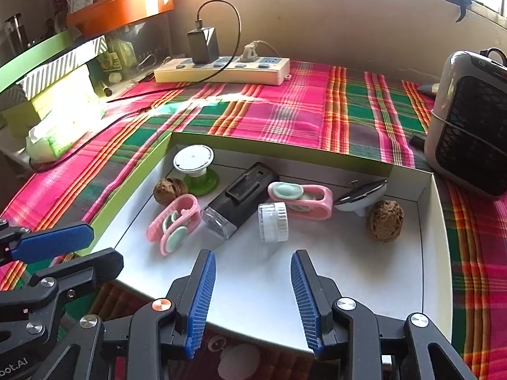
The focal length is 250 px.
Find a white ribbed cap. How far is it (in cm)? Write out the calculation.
Position in the image: (274, 225)
Endpoints: (271, 203), (275, 241)
Apparent span = √((275 − 271)² + (241 − 203)²) = 38 px
Physical span ≈ 2.6 cm
Depth = focal length × physical span ÷ apparent span = 250 × 2.6 ÷ 38 = 17.1 cm
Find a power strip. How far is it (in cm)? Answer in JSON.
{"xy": [267, 70], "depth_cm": 36.0}
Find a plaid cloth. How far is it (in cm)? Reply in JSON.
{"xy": [342, 110], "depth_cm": 30.7}
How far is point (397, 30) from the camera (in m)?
0.367
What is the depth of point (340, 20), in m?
0.409
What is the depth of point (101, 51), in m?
0.396
